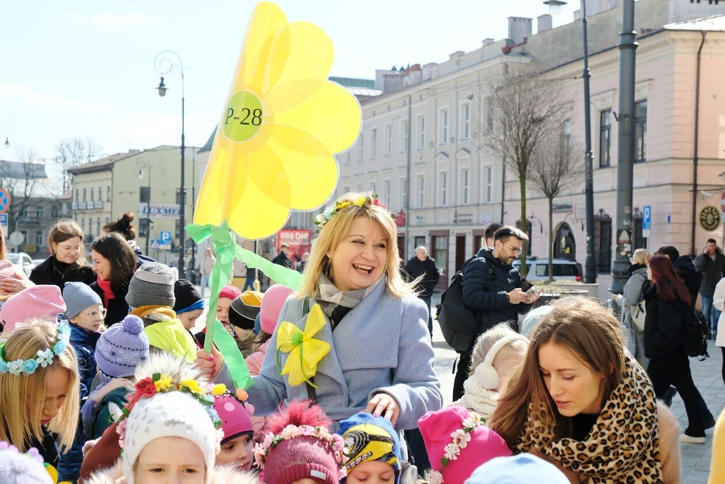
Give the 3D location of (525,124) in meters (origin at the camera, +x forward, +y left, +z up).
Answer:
(29.22, -5.45, 3.92)

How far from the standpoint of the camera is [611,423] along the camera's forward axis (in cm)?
281

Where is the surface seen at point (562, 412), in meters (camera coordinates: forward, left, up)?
(2.89, -0.66, -0.56)

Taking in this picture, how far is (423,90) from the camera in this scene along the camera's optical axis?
46250 millimetres

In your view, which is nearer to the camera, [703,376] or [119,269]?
[119,269]

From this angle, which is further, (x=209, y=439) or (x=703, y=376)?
(x=703, y=376)

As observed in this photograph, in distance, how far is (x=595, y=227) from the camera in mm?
32125

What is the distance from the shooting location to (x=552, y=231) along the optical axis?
103 feet

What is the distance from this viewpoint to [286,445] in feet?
9.98

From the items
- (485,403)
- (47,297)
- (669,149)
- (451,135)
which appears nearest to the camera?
(485,403)

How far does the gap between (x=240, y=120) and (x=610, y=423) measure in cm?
199

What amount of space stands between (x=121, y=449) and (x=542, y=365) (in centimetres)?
158

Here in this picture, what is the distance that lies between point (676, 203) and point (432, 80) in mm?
19566

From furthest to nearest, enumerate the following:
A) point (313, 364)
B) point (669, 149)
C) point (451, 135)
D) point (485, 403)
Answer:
point (451, 135), point (669, 149), point (485, 403), point (313, 364)

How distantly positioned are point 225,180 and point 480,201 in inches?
1511

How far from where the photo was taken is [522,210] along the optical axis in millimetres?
27781

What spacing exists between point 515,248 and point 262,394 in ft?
15.0

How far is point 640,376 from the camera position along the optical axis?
2.92m

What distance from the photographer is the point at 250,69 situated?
3844mm

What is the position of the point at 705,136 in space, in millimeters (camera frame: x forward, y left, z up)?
(28453, -11142, 3443)

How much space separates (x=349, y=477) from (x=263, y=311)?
7.31 feet

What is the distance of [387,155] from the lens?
50562 millimetres

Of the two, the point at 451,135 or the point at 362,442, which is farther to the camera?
the point at 451,135
